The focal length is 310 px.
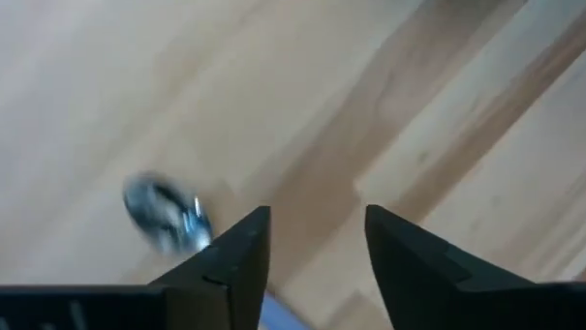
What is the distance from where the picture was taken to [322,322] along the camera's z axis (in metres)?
0.184

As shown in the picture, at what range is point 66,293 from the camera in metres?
0.033

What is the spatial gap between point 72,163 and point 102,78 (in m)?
0.053

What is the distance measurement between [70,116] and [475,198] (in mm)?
245

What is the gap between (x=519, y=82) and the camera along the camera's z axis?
0.610 ft

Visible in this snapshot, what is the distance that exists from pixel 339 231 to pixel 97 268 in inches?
5.69

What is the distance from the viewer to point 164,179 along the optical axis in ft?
0.604

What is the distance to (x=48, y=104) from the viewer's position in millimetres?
184

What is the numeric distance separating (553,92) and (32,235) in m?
0.321

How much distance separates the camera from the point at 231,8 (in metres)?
0.186

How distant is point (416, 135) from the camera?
0.609 feet

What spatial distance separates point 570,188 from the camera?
0.186 metres

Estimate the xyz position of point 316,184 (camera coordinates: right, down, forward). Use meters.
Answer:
(0.014, 0.011, 0.185)

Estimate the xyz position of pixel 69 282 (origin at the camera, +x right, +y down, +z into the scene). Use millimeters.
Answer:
(-132, 69, 183)

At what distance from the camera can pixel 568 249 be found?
0.608ft

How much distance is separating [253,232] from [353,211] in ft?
0.376

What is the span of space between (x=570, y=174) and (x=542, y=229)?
37 millimetres

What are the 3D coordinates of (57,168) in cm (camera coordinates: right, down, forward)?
(-13.9, 0.2, 18.3)
